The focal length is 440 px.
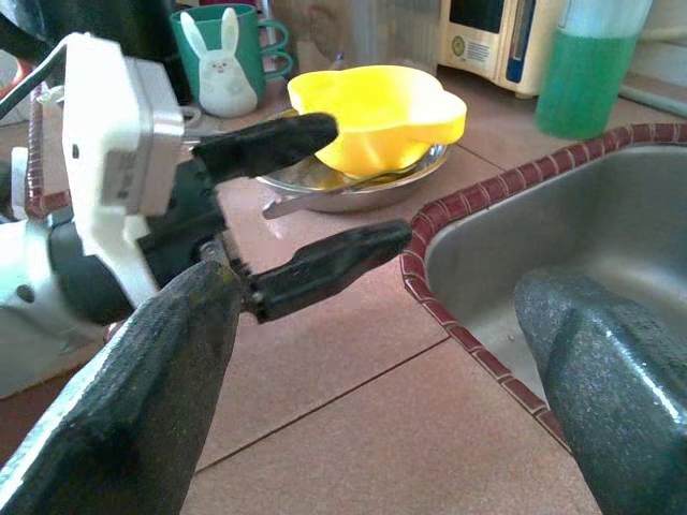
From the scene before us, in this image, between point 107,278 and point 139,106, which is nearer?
point 139,106

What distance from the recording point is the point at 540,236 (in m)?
0.385

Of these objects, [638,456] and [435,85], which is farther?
[435,85]

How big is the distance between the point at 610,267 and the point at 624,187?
90 mm

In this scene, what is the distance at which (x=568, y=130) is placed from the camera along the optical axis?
1.224ft

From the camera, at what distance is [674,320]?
0.408 meters

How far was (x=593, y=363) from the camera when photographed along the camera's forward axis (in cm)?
7.1

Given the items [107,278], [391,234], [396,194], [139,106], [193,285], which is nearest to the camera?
[193,285]

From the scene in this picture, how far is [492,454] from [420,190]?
0.648 ft

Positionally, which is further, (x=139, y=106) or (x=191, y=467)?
(x=139, y=106)

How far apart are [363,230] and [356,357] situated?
6.7 cm

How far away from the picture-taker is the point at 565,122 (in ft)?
1.217

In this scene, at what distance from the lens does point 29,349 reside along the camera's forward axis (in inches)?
6.84

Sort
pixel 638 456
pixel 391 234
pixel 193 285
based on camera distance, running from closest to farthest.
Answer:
pixel 638 456
pixel 193 285
pixel 391 234

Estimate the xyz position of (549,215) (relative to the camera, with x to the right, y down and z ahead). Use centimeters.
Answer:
(18.0, -3.2, 37.4)

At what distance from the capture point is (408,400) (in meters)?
0.195

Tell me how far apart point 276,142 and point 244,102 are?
9.76 inches

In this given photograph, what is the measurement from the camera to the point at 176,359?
66mm

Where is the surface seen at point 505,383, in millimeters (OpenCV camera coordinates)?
(75, 61, 199)

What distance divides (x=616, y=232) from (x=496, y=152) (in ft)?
0.542

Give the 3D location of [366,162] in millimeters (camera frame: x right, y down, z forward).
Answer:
(16, -62, 297)

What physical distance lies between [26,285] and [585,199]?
16.40 inches

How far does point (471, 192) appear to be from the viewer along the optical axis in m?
0.326
